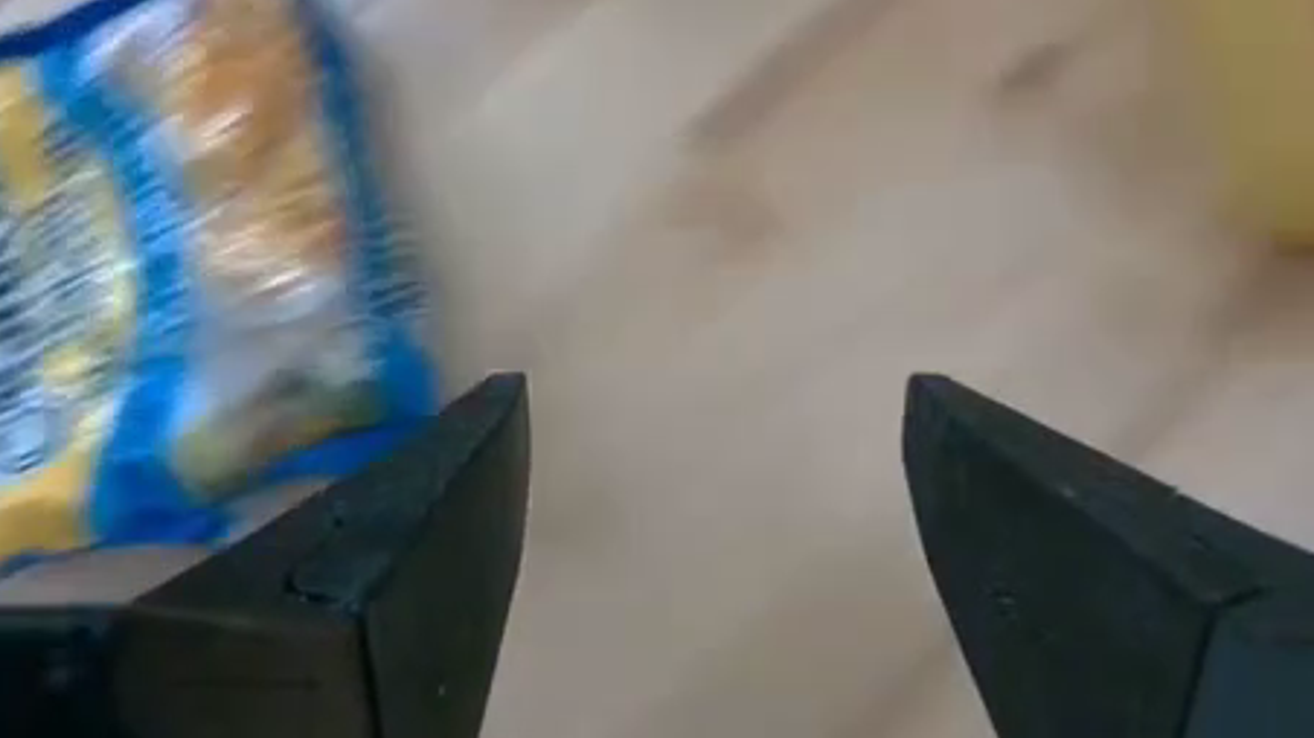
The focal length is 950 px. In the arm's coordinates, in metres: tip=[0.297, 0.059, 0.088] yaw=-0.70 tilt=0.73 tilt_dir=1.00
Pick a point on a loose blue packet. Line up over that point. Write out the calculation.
Loose blue packet: at (161, 257)
Where the gripper would land: (737, 504)
Error right in the picture ≈ -0.125 m
Error up in the picture ≈ 0.053 m
Picture right, in the arm's axes = (cos(yaw), sin(yaw)) = (cos(-0.70), sin(-0.70)) = (0.765, -0.644)
Picture up, in the arm's axes = (-sin(yaw), cos(yaw)) = (0.644, 0.765)
Move = error right * picture right + error up * picture up = -0.125 * (0.765, -0.644) + 0.053 * (0.644, 0.765) = (-0.061, 0.121) m
Target = tip + move = (0.297, 0.059) + (-0.061, 0.121) = (0.236, 0.180) m
Length of the move = sqrt((-0.061)^2 + 0.121^2) = 0.136 m
Lined up before moving (within 0.02 m)? 0.136 >= 0.02, so no
